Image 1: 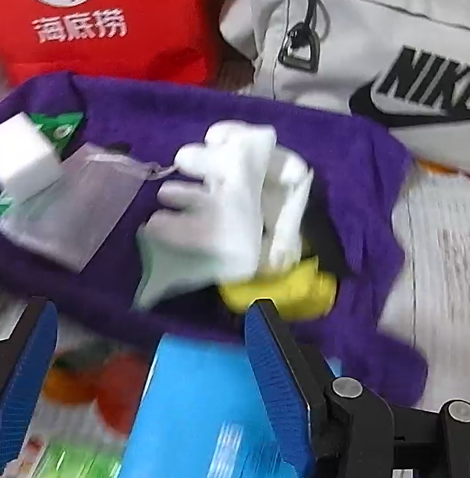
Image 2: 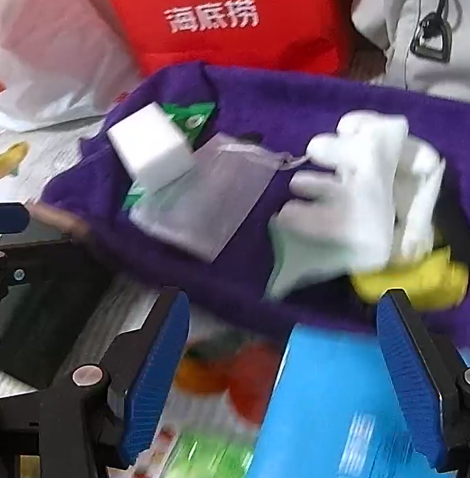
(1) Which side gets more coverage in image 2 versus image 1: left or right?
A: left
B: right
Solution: A
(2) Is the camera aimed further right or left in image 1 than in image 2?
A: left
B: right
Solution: B
